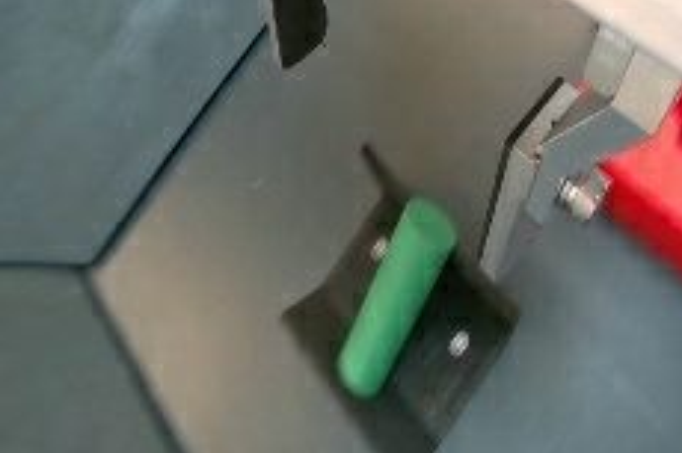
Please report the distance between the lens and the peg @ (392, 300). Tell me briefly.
The range from the camera to the peg @ (392, 300) is 27.1 cm.
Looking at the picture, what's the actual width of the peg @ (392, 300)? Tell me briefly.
The real-world width of the peg @ (392, 300) is close to 3.0 cm.
